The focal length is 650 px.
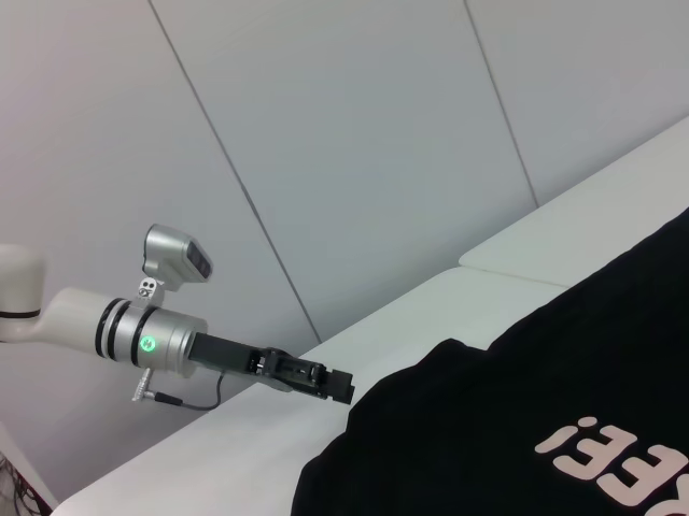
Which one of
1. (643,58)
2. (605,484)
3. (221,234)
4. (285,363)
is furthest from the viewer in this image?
(643,58)

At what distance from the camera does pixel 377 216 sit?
907 millimetres

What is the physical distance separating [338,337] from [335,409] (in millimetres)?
179

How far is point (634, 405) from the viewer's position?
47.6 cm

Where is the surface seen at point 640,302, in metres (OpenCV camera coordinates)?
(0.264, 0.039, 0.601)

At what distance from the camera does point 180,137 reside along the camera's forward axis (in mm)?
808

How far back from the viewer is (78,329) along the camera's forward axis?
541mm

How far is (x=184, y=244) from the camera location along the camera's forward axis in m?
0.56

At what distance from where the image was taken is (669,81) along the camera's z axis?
3.353 feet

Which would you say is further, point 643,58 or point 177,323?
point 643,58

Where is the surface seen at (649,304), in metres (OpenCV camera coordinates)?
(0.268, 0.040, 0.590)

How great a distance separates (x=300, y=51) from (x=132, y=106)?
0.22 m

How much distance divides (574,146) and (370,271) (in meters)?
0.37

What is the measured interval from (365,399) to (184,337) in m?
0.20

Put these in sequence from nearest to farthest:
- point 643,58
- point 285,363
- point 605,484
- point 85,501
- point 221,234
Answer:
point 605,484, point 285,363, point 85,501, point 221,234, point 643,58

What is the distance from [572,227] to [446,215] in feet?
0.58

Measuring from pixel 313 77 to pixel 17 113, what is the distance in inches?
13.81

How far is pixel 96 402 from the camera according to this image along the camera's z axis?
32.32 inches

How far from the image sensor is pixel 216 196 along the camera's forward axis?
2.740ft

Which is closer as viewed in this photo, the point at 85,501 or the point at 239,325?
the point at 85,501

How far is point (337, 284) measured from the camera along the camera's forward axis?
2.972 ft

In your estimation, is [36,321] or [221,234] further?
[221,234]

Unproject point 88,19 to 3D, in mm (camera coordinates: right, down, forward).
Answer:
(-299, -275, 751)
